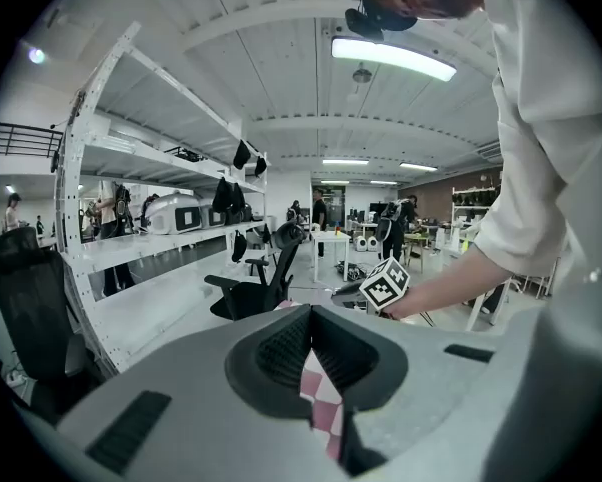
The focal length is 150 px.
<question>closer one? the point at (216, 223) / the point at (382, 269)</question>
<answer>The point at (382, 269).</answer>
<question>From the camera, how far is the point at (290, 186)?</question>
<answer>Approximately 16.3ft.</answer>
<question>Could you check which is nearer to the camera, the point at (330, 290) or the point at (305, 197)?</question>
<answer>The point at (330, 290).</answer>
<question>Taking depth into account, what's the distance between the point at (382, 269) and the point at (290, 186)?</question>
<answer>Approximately 16.8ft.</answer>
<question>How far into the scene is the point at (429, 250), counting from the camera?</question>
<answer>Approximately 11.9ft.</answer>
